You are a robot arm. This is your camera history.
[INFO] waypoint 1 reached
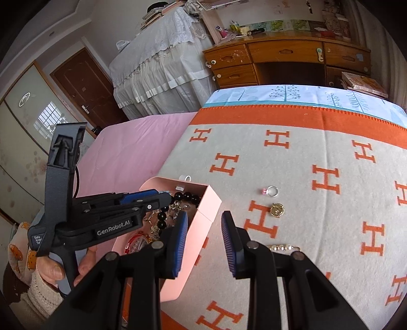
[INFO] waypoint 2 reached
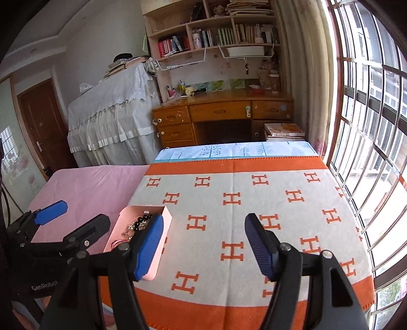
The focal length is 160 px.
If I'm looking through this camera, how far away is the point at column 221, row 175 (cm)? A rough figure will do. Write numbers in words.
forty-eight centimetres
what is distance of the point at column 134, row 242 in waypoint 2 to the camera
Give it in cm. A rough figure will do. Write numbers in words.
eight centimetres
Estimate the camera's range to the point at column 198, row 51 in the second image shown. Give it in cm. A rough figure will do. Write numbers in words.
one hundred sixteen centimetres
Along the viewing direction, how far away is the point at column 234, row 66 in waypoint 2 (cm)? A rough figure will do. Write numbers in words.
one hundred twenty-nine centimetres
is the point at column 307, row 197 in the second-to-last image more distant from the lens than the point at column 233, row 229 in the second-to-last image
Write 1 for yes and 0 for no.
1
